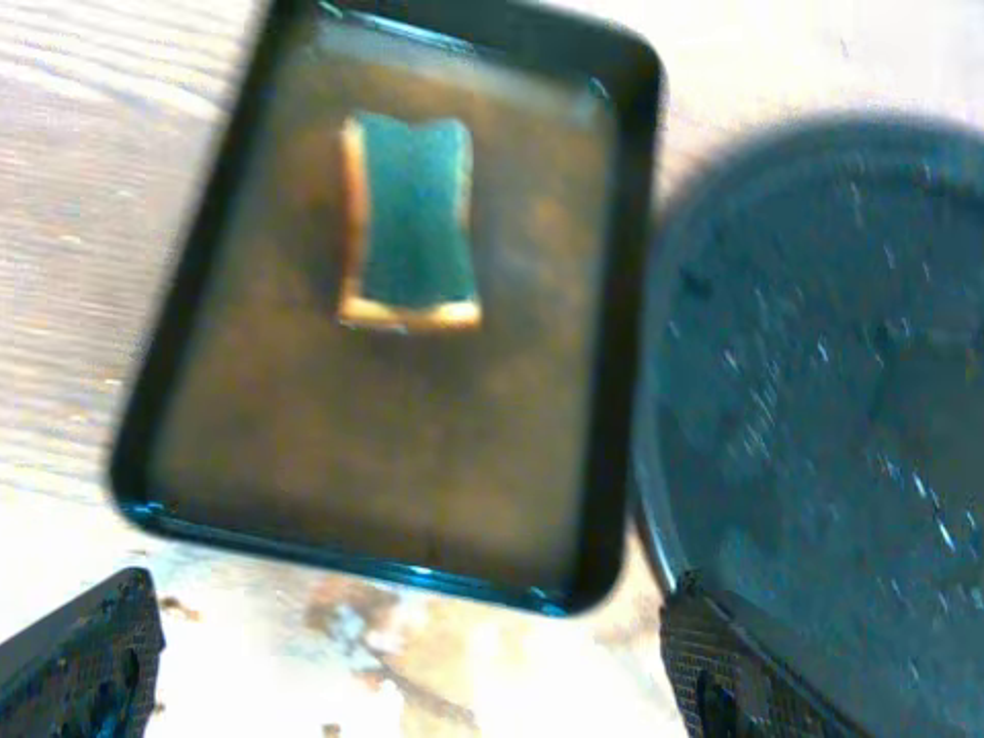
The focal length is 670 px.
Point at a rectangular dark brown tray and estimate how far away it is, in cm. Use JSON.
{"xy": [365, 452], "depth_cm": 27.2}
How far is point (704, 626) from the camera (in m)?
0.09
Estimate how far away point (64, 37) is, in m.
0.31
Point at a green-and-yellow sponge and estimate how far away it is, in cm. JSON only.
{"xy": [413, 244], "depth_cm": 27.2}
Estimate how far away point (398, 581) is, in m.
0.26
